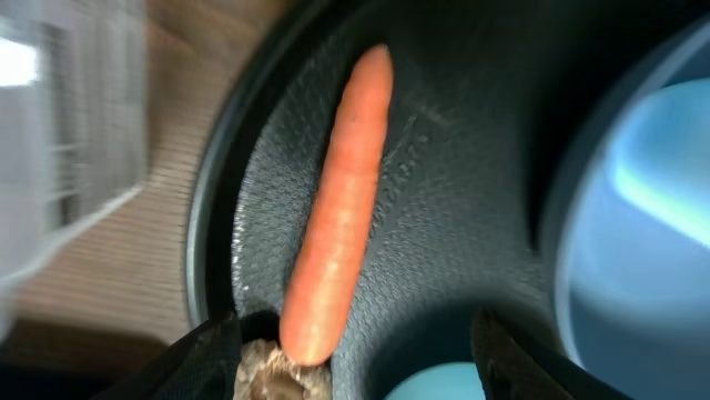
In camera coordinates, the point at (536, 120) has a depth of 16.6 centimetres.
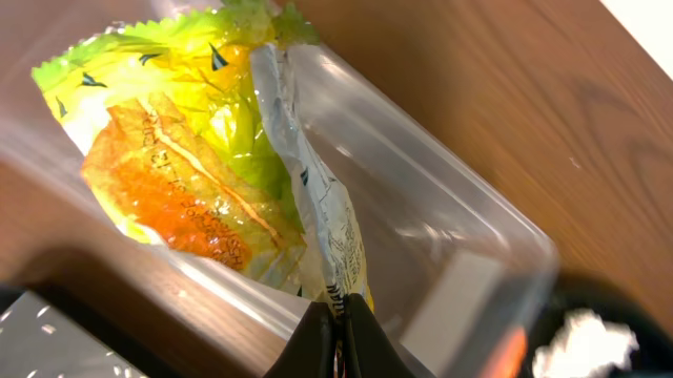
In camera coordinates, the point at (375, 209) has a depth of 28.9 centimetres.
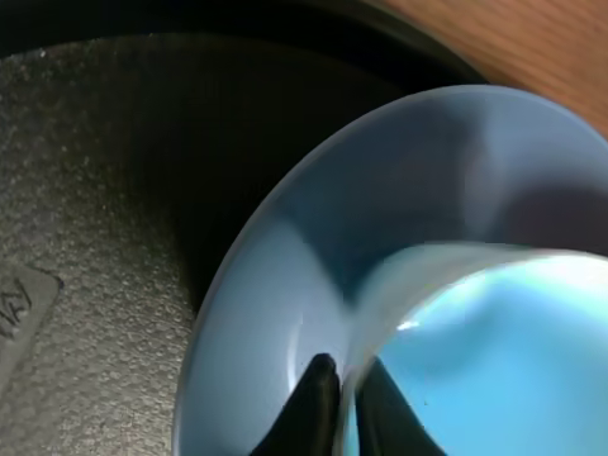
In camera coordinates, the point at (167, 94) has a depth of 14.2 centimetres.
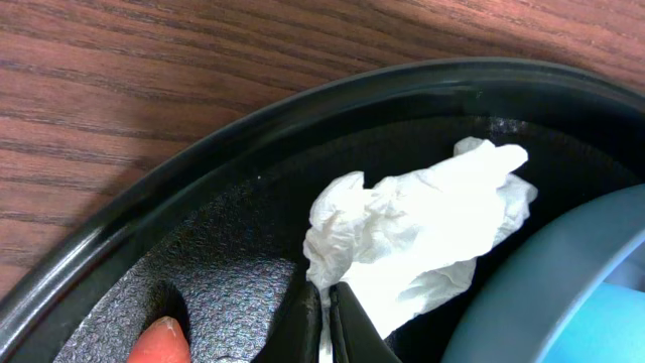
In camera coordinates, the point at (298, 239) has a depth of 10.8 centimetres.
